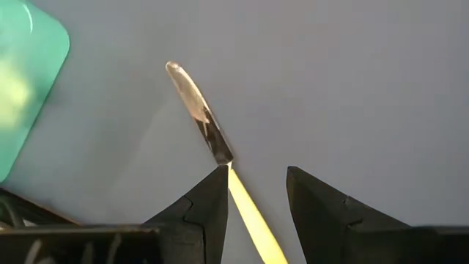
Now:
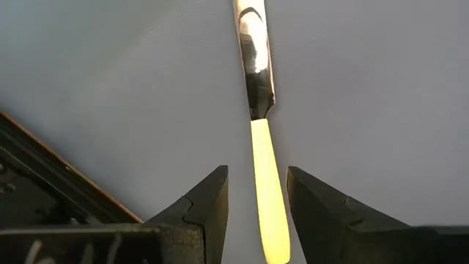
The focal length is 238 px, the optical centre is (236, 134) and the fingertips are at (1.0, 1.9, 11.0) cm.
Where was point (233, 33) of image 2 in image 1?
[191, 120]
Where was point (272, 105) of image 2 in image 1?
[232, 158]
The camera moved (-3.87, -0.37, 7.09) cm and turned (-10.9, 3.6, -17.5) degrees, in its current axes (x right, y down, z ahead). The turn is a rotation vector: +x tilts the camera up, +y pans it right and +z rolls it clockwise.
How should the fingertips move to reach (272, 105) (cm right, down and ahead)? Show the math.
Same point in image 1: (232, 158)
Lens distortion: small
Without the rotation = (232, 158) rotated by (10.9, -3.6, 17.5) degrees = (217, 109)
Disparity in x = 217 - 272 = -55 px
Pixels from centre = 217 - 236 = -19 px
Depth = (focal length * move right - pixels from centre * move ahead) / disparity = (238 * (-3.87) - (-19) * 7.09) / (-55) = (-921.06 - (-134.71)) / (-55) = -786.35 / (-55) = 14.3 cm
Right of the camera = (x - centre x) * depth / focal length = (272 - 236) * 14.3 / 238 = 2.2 cm
Down from the camera = (y - centre y) * depth / focal length = (105 - 134) * 14.3 / 238 = -1.7 cm
Offset = (right, down, depth) - fingertips = (2.2, -1.7, 14.3) - (1.0, 1.9, 11.0) = (1.2, -3.6, 3.3) cm
If I closed now, would that point be between the fingertips? no
